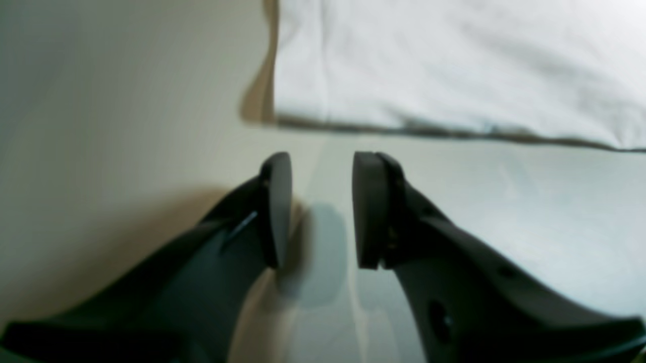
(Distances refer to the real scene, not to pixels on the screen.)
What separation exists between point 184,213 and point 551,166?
7.74 inches

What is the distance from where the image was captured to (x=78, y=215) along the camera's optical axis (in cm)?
11.4

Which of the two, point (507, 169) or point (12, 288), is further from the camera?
point (507, 169)

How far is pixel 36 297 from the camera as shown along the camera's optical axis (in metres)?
0.10

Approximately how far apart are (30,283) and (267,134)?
11.2cm

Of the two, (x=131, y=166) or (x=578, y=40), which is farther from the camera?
(x=578, y=40)

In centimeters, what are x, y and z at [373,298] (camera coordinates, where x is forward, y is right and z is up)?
(11.8, 1.9, -4.9)

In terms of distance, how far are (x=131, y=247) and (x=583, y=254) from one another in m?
0.21

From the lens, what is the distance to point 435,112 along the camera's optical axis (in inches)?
6.13

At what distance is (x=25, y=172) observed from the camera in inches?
4.65

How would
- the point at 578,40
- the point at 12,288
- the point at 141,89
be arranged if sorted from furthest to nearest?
the point at 578,40 → the point at 141,89 → the point at 12,288

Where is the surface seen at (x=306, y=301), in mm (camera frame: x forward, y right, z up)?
(115, -9, -49)

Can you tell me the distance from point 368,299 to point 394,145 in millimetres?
81

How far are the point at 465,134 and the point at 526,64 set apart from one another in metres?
0.08

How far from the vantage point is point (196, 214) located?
11.9 cm

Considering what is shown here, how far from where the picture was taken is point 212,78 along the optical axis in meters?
0.15

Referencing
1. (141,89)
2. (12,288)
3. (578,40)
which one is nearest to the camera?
(12,288)

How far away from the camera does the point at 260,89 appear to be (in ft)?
0.48

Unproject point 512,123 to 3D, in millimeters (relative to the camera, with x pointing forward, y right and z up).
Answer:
(161, 108, 36)

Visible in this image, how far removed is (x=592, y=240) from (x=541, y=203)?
0.03 meters

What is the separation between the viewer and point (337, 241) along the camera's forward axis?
0.408 feet

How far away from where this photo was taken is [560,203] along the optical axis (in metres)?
0.15

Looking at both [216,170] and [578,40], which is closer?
[216,170]
